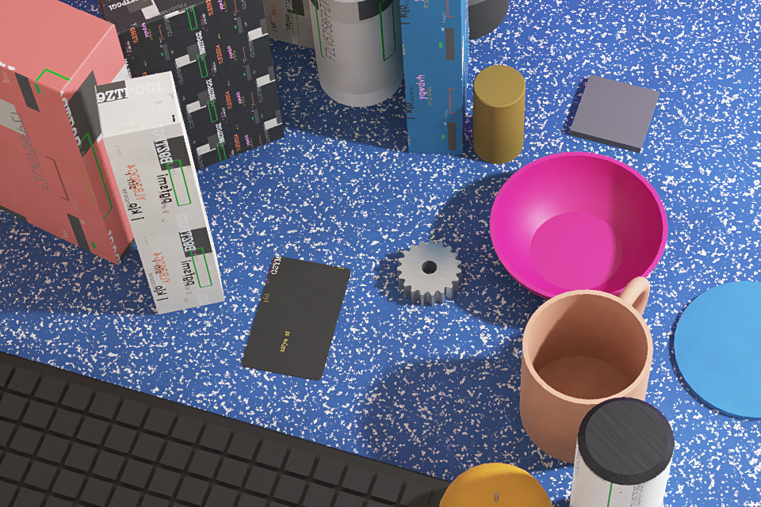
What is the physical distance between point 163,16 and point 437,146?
9.10 inches

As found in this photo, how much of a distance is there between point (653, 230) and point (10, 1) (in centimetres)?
43.7

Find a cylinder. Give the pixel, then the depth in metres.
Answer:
(499,113), 1.173 metres

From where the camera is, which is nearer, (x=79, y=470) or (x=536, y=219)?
(x=79, y=470)

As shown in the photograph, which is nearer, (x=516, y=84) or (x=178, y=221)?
(x=178, y=221)

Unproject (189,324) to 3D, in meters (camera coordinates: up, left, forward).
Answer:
(-0.047, 0.126, 1.171)

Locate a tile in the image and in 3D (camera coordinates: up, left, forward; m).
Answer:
(614, 113), at (0.098, -0.164, 1.235)

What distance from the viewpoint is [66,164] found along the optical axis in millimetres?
1104

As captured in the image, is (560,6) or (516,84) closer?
(516,84)

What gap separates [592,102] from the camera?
124.0 centimetres

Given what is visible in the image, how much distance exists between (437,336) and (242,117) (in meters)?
0.20

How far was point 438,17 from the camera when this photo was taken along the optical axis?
1.10 m

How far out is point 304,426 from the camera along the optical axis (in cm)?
112.8

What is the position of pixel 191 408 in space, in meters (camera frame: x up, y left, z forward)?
(-0.099, 0.120, 1.123)

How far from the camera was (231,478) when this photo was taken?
1.09 metres

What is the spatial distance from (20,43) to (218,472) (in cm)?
28.9

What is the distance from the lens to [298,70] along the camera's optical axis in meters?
1.27

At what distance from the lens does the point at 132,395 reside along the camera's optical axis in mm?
1129

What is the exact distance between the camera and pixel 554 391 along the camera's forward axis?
1.04m
